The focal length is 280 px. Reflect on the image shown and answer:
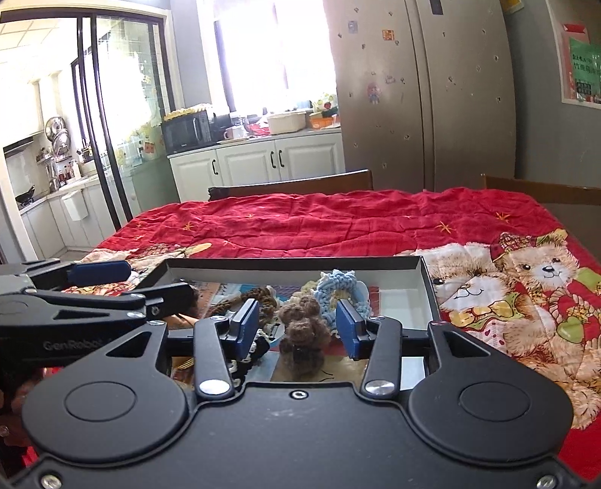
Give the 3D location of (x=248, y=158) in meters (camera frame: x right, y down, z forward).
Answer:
(-0.349, -0.568, 1.796)

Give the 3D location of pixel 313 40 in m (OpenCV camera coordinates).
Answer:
(0.100, -1.522, 1.708)

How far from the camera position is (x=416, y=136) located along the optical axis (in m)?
1.16

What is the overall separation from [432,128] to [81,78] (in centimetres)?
208.4

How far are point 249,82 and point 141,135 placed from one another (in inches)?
37.78

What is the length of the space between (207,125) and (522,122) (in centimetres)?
193.3

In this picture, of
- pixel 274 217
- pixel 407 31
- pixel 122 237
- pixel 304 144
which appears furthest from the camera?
pixel 304 144

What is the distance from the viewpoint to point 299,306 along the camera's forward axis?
207 mm

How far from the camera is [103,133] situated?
1.40 m

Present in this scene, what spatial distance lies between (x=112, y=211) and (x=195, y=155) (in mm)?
722

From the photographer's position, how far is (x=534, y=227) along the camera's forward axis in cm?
33.0

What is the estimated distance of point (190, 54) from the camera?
1.85 metres

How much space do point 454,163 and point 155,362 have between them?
1.41 metres

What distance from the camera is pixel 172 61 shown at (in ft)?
6.10

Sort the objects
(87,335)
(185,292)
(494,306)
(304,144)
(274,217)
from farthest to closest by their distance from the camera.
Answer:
(304,144) → (274,217) → (494,306) → (185,292) → (87,335)

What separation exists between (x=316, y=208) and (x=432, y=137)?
0.95 meters

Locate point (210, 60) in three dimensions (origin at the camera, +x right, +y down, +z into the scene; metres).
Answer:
(-0.736, -1.504, 1.865)

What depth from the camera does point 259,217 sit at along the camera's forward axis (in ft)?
1.64

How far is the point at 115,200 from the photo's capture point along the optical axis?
164.6 cm

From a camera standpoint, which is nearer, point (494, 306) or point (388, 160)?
point (494, 306)

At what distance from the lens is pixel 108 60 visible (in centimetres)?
142.3

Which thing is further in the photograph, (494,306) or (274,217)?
(274,217)

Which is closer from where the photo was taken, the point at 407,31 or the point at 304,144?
the point at 407,31
